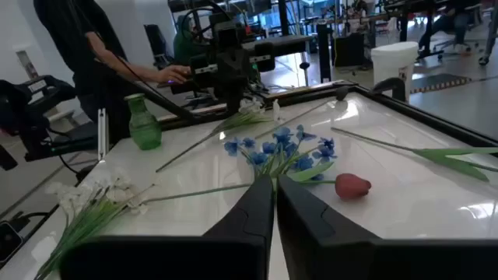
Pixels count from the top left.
<question>What's the actual width across the red tulip? (in metres) Roughly is fine.</question>
<answer>0.04 metres</answer>
<question>Give an estimate of the distance between the blue blossom at (x=247, y=142) and the red tulip at (x=353, y=187). (in metres) Roughly is fine.</question>
<answer>0.25 metres</answer>
